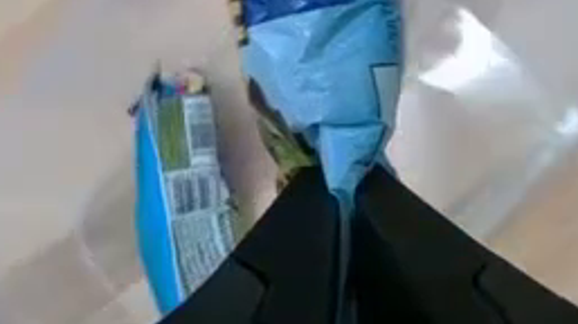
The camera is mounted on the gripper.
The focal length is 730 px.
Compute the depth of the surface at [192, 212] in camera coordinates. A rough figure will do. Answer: 26 cm or so.
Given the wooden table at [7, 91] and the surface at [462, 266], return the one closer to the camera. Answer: I'd say the surface at [462, 266].
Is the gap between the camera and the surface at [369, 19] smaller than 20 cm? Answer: Yes.
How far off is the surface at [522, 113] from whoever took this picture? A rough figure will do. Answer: I'd estimate 26 cm.
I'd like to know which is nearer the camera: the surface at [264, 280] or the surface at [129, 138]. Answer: the surface at [264, 280]
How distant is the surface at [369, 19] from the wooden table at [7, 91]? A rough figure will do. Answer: Just about 26 cm.
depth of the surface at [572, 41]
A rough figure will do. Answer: Roughly 26 cm from the viewpoint.
